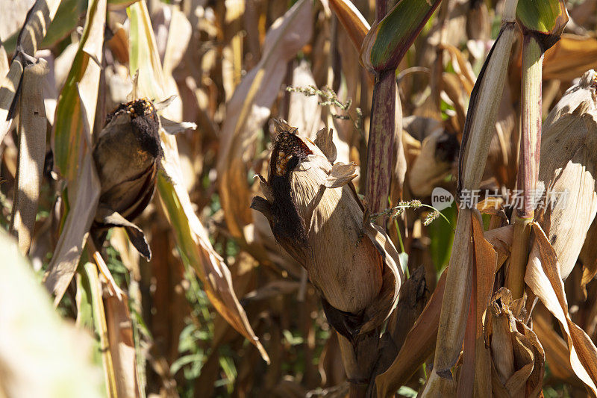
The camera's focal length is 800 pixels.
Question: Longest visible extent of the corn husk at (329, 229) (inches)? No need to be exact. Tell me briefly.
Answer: The overall length of the corn husk at (329, 229) works out to 8 in.

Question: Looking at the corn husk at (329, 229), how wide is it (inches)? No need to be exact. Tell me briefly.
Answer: The true width of the corn husk at (329, 229) is 3 in.

